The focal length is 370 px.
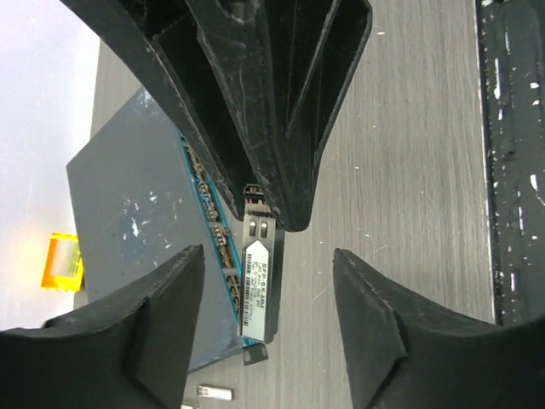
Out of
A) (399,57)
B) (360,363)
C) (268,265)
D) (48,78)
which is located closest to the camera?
(360,363)

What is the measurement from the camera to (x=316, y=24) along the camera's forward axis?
0.11 meters

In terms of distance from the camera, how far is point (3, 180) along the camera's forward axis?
2.132 ft

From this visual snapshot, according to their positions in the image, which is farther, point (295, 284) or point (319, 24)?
point (295, 284)

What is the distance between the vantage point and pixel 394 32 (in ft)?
1.36

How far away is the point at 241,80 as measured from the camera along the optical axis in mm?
92

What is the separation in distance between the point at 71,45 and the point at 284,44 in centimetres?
83.8

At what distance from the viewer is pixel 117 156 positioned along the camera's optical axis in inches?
24.06

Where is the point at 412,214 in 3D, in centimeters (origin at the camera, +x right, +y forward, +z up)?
(14.3, 37.5, -1.0)

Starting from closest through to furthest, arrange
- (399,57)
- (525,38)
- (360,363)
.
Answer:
1. (360,363)
2. (525,38)
3. (399,57)

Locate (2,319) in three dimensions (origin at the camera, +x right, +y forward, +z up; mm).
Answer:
(-468, 631, -200)

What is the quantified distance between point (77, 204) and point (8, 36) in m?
0.34

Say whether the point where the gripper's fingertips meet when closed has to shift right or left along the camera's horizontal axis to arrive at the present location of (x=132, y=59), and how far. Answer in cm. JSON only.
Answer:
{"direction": "left", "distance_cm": 3.7}

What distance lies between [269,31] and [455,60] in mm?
352

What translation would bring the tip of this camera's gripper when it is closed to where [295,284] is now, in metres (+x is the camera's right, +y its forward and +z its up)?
(0.029, 0.292, -0.077)

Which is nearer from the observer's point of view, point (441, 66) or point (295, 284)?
point (441, 66)

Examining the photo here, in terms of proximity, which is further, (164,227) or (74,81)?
(74,81)

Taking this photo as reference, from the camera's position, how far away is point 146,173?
561 mm

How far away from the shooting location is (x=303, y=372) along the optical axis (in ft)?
1.37

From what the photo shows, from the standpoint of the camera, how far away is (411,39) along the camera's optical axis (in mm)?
401

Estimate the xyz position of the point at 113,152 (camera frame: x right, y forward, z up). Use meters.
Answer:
(-0.266, 0.617, 0.086)

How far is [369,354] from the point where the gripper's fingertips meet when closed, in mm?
67

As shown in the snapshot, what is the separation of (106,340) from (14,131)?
77.0 cm

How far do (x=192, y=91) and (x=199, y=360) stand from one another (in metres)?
0.42

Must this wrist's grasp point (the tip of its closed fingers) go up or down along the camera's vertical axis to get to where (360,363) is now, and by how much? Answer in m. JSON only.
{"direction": "down", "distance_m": 0.025}

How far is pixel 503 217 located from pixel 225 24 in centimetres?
33.4

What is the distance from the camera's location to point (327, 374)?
40.2 centimetres
